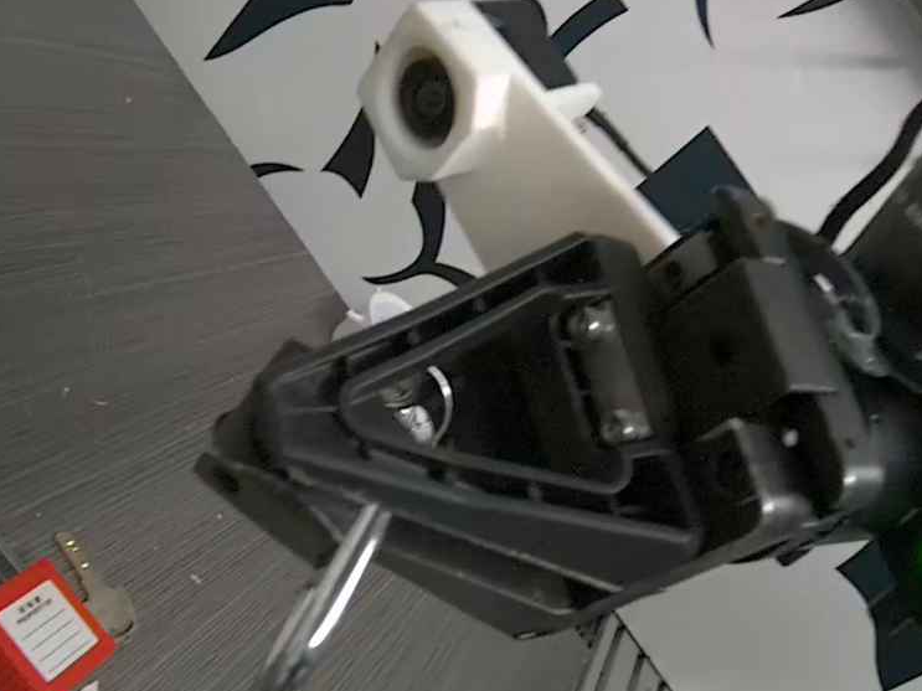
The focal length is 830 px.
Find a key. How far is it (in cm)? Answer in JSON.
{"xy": [113, 608], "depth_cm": 36.5}
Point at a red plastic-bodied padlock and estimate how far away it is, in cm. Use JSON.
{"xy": [30, 634], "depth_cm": 31.0}
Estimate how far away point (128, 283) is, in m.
0.487
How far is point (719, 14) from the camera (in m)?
0.593
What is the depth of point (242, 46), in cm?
72.2
